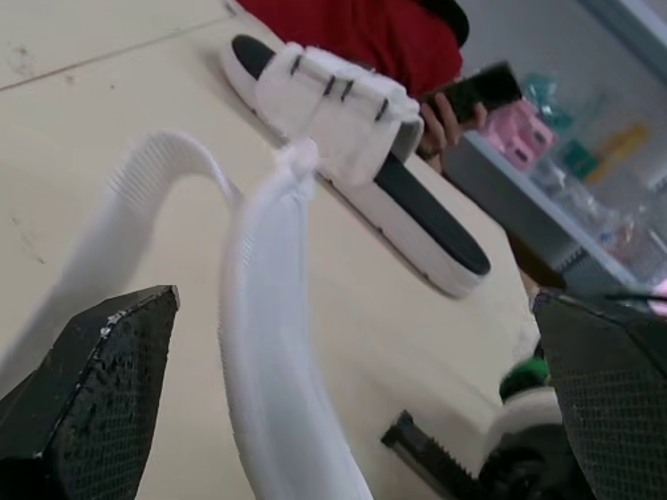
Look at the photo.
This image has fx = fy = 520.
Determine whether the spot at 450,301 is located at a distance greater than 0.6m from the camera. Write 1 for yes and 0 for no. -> 0
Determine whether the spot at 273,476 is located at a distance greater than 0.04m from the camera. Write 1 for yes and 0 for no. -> 1
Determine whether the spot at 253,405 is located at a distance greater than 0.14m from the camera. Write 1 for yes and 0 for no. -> 0
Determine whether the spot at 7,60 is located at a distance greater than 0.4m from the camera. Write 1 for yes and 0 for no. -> 0
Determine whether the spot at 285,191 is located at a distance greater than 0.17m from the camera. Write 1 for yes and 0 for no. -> 0
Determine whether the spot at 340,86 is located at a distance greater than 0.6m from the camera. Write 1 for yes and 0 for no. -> 0
